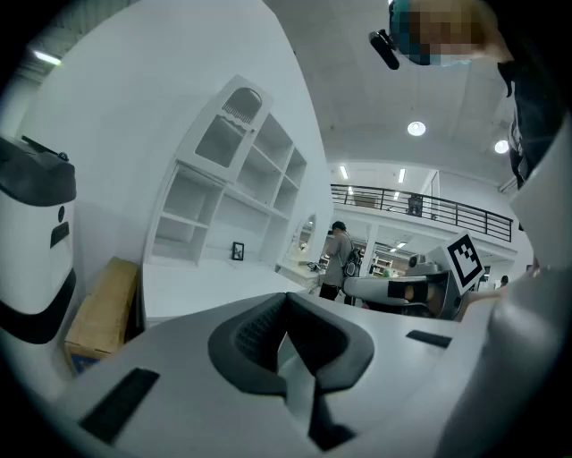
Q1. What's the depth of the spot at (183, 304) in this frame (cm)? Just the number.
A1. 36.8

Q2. What's the depth of the spot at (237, 279) in this frame (cm)? Just the number.
A2. 77.3

Q3. What's the depth of the spot at (281, 231) in this frame (cm)? Just the number.
A3. 134.2

Q4. What's the depth of the spot at (184, 293) in this frame (cm)? Just the number.
A4. 42.7

